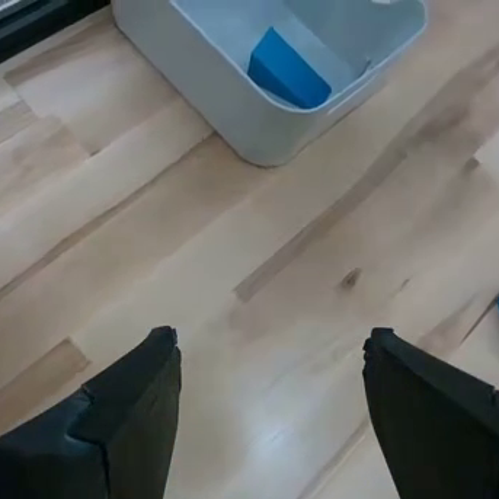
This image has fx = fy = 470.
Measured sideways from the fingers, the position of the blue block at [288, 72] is 1.2 inches right.
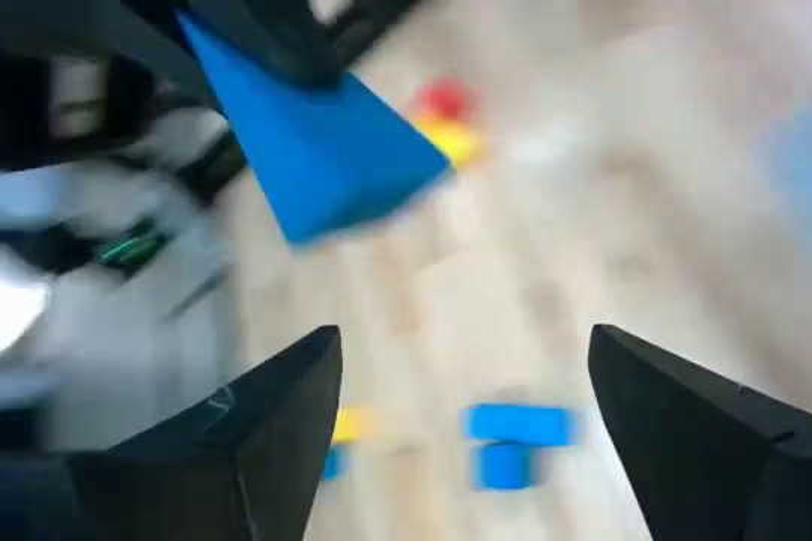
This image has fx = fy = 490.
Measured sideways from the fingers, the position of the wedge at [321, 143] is 1.3 inches left.
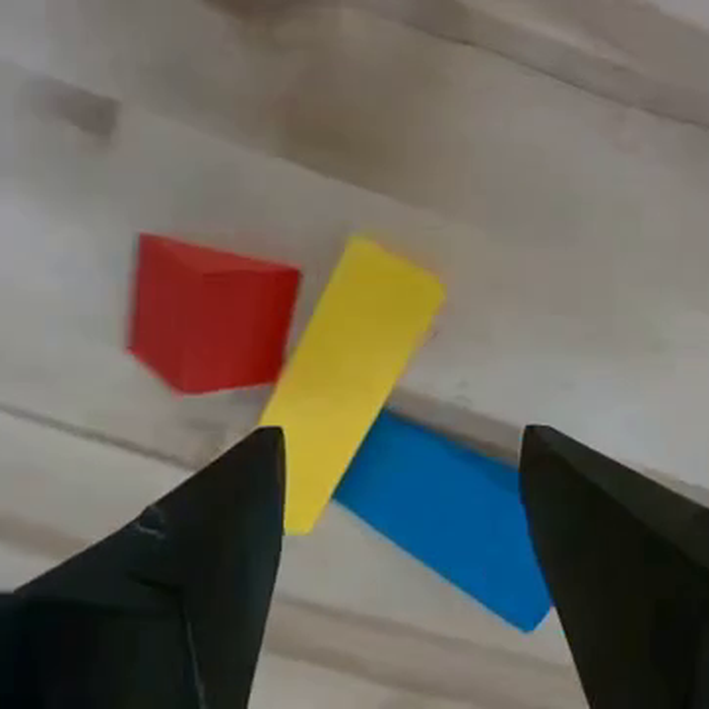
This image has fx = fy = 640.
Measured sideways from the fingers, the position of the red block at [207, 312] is 1.8 inches left.
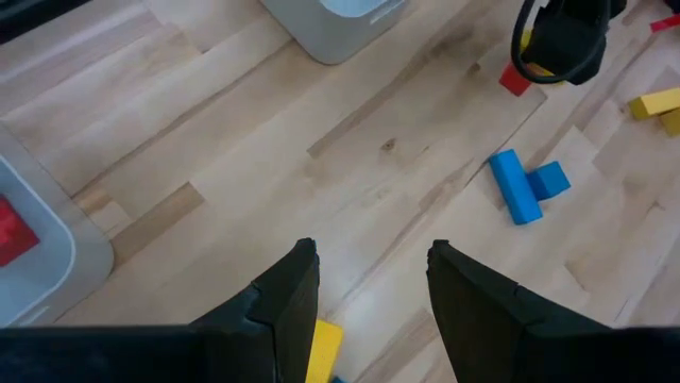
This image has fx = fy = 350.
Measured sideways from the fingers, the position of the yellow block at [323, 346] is 1.0 inches left.
